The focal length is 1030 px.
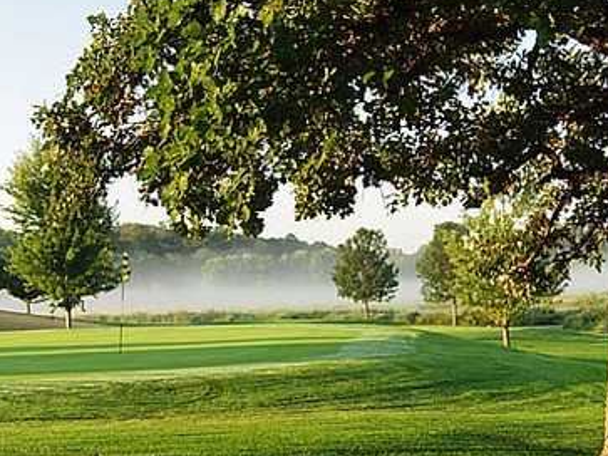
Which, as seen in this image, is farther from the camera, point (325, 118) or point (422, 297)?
point (422, 297)

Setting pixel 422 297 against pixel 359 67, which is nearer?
pixel 359 67

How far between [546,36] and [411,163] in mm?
4730

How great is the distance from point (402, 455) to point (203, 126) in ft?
21.2

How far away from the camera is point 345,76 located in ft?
25.7

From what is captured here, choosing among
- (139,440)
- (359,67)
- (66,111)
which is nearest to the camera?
(359,67)

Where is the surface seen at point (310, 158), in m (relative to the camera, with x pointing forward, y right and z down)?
(9.77, 0.06, -0.66)

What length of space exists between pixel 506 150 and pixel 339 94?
352 cm

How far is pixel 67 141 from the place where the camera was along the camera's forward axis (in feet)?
31.8

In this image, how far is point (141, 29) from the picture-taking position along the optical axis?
25.3 ft

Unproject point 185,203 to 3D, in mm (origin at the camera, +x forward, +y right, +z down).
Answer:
(8761, -1015, -208)

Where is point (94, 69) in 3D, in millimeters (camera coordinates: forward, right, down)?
(9645, -1970, -1489)

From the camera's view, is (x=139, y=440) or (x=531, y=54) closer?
(x=531, y=54)

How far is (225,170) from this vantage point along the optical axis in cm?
905

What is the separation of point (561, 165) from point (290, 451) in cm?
472

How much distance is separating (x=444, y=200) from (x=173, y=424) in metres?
7.47

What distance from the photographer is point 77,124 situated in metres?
9.69

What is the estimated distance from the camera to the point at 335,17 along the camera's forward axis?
8.16 m

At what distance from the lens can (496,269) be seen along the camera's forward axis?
12.2 meters

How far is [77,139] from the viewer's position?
9.71m

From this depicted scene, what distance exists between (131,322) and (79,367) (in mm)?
33417

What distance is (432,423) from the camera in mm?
16893

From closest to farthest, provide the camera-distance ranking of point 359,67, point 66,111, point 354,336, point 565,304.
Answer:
point 359,67 → point 66,111 → point 354,336 → point 565,304
